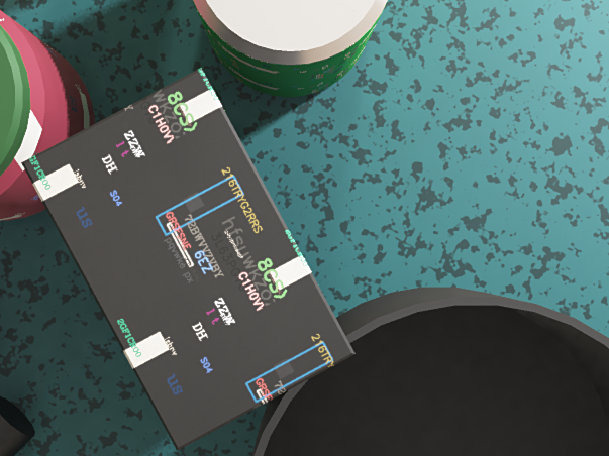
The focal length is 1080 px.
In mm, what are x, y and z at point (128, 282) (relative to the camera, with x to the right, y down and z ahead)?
(-50, 16, 311)

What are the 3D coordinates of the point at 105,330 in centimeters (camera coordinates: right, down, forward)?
(-8.8, 4.6, 48.3)

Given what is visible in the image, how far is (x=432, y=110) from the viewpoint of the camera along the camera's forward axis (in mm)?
485

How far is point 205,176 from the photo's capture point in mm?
311

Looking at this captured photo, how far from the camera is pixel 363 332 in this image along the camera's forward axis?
1.279 feet

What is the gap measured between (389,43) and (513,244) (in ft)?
0.350

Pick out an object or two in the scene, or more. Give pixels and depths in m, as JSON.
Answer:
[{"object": "box", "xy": [188, 258], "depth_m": 0.311}]

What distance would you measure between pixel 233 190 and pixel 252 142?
0.174 meters

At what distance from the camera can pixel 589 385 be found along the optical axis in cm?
48.3

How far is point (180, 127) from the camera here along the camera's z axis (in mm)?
311

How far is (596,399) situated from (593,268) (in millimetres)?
58

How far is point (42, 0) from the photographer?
0.481 meters

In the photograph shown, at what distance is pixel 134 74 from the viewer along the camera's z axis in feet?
1.581

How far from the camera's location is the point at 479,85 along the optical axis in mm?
485

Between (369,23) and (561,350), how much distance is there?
0.622 feet
